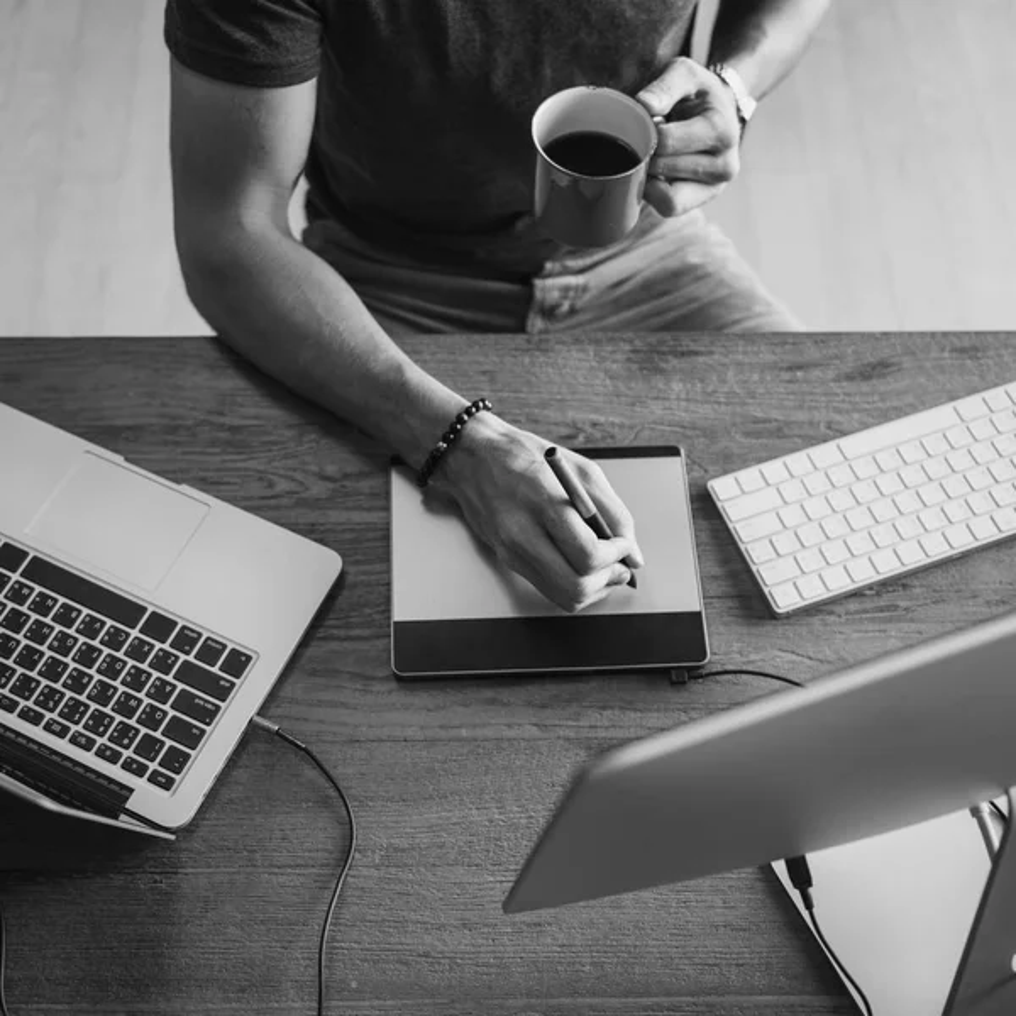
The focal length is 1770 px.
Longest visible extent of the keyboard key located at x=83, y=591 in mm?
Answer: about 84 mm
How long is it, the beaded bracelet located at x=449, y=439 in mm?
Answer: about 74 mm
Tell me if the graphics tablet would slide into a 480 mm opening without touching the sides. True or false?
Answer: true
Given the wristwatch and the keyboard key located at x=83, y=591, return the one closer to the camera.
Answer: the keyboard key
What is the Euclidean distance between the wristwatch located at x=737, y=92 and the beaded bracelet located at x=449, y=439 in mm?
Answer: about 380 mm
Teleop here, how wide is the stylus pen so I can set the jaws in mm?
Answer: about 13 mm
